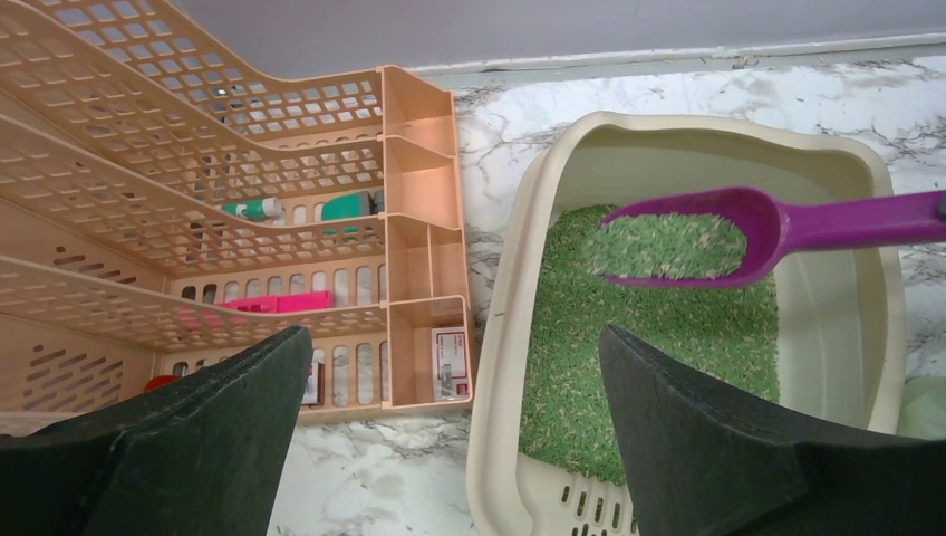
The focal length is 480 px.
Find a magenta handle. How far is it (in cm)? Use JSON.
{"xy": [898, 220], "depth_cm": 22.1}
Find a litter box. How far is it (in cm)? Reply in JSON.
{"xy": [621, 159], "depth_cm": 43.1}
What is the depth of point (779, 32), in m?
0.54
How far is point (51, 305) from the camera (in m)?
0.33
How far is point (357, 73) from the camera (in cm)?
47.0
